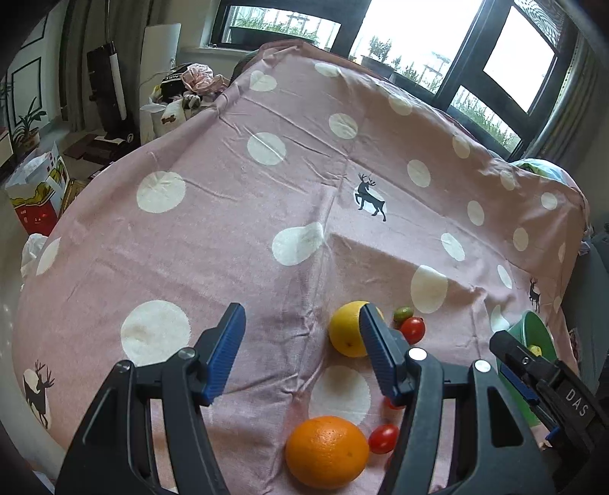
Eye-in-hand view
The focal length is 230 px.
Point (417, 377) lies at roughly 2.5 inches from the camera.
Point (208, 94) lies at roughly 18.4 inches from the camera.
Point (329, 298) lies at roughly 9.0 inches from the camera.
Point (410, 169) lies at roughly 18.1 inches from the camera.
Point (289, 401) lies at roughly 5.7 inches from the camera.
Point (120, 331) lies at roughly 6.0 inches from the camera.
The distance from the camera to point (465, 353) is 9.2 inches.
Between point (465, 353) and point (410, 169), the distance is 15.3 inches.
